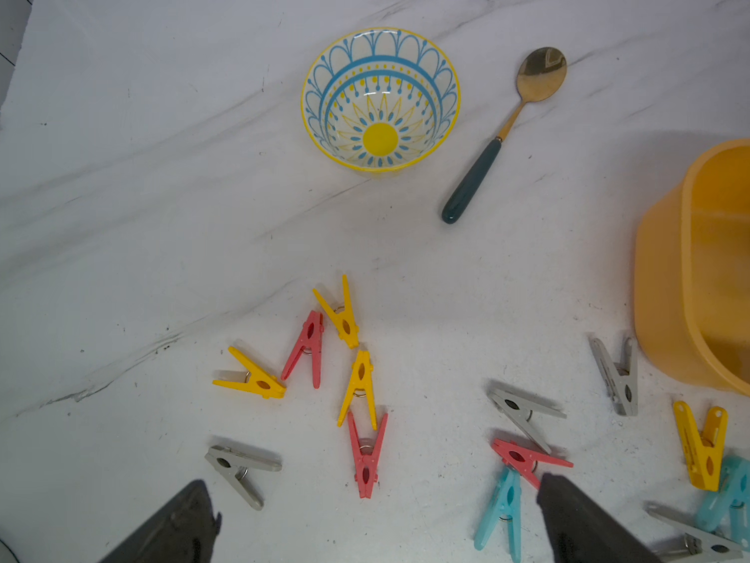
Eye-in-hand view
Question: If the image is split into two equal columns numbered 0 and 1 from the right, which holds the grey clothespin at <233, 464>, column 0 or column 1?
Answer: column 1

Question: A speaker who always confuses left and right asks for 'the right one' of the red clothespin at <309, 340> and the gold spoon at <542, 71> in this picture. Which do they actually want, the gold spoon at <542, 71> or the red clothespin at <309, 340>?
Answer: the red clothespin

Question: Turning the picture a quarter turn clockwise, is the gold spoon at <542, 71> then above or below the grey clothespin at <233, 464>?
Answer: below

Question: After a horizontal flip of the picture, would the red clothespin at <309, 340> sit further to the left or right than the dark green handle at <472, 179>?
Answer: right

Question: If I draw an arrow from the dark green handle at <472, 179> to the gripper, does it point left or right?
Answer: left

